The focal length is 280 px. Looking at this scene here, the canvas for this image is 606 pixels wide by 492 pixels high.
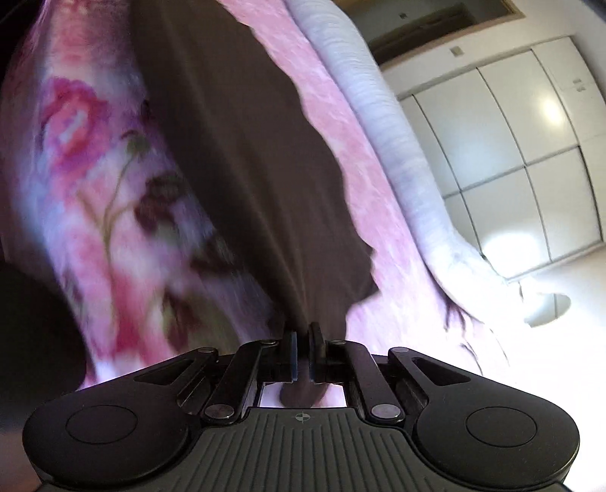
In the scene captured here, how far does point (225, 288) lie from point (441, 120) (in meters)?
2.294

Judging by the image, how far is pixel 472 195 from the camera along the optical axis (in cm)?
186.8

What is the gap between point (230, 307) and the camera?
0.212m

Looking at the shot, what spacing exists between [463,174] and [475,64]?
0.974 metres

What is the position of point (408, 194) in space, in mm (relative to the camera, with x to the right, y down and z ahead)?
(300, -192, 723)

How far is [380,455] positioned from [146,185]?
0.189m

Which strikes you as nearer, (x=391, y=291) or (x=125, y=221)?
(x=125, y=221)

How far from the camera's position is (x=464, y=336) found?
0.683 meters

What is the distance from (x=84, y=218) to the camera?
138 mm

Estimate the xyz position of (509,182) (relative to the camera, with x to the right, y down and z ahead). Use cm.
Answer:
(163.8, -63.1, 167.2)

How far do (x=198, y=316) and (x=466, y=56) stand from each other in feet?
8.339

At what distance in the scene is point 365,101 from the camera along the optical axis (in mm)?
710

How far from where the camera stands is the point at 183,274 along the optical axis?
18.9cm

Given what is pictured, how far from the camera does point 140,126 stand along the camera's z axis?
16.6 cm

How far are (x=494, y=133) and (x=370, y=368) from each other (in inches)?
94.03

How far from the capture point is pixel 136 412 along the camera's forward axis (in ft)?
0.169

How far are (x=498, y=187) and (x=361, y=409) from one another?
92.87 inches

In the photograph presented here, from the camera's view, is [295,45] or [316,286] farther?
[295,45]

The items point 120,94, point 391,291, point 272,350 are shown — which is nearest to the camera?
point 272,350

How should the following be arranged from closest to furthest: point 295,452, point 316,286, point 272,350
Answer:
1. point 295,452
2. point 272,350
3. point 316,286

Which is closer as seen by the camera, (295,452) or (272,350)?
(295,452)

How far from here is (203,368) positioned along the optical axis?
77mm

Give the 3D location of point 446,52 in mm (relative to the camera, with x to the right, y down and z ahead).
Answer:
(1181, -1702, 1542)
